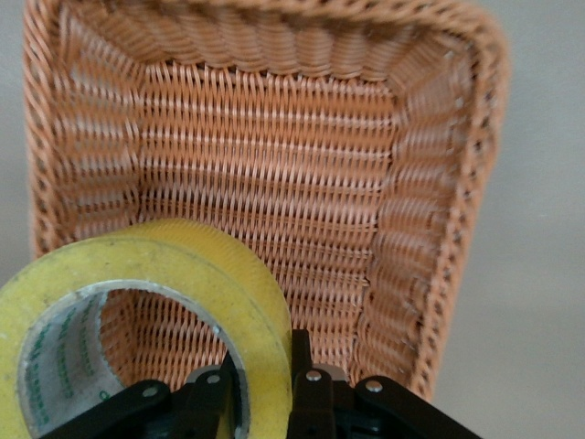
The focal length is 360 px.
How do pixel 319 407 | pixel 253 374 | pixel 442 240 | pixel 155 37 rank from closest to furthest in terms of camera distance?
pixel 319 407
pixel 253 374
pixel 442 240
pixel 155 37

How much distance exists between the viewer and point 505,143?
0.778 feet

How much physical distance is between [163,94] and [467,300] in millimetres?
260

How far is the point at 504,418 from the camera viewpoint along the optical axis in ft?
0.923

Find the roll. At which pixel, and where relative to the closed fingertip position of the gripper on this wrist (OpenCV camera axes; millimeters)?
[137,320], offset (-111, 17, 108)

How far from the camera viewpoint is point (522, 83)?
0.748ft

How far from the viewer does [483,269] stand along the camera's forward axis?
255 millimetres

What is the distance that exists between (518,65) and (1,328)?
0.298 meters

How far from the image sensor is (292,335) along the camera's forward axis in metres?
0.152

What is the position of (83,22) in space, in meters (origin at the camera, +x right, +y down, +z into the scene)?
(-0.117, -0.110, 0.194)

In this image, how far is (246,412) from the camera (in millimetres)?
121

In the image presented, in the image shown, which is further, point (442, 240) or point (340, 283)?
point (340, 283)

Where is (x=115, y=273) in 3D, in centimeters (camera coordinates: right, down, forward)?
(-5.8, 1.7, 11.3)

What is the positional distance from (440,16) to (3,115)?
281mm

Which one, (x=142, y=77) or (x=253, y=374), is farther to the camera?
(x=142, y=77)

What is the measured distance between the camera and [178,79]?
232 mm

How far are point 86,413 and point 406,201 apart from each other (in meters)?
0.188

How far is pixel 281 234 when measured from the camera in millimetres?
255
